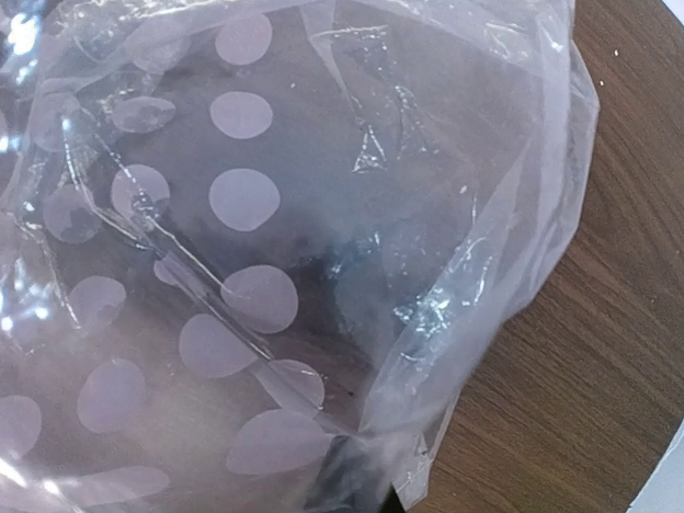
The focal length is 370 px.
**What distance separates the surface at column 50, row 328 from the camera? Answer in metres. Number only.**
0.139

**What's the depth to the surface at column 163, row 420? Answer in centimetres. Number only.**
14.5

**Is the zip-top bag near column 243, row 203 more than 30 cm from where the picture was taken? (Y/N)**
N

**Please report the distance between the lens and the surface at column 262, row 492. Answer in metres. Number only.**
0.151

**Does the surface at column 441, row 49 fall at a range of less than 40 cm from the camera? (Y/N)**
Y

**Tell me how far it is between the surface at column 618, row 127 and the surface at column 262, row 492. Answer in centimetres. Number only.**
28.4

